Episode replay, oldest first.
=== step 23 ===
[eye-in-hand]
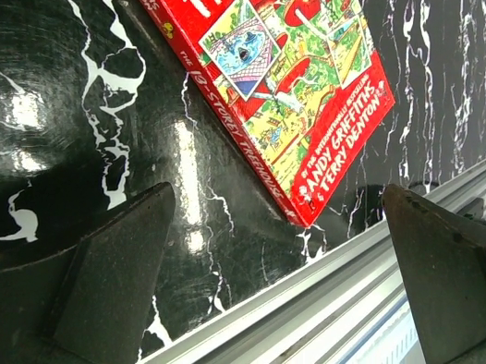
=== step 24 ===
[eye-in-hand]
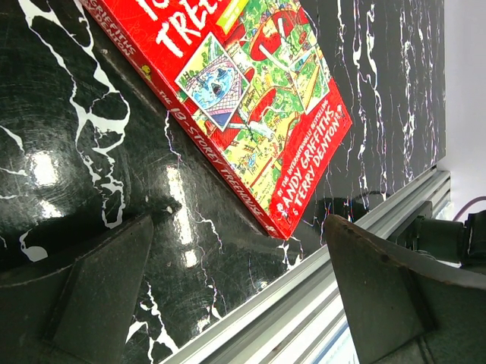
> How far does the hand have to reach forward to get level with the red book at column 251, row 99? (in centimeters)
7.5 centimetres
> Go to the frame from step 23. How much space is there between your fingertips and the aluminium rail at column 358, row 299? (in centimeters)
21.6 centimetres
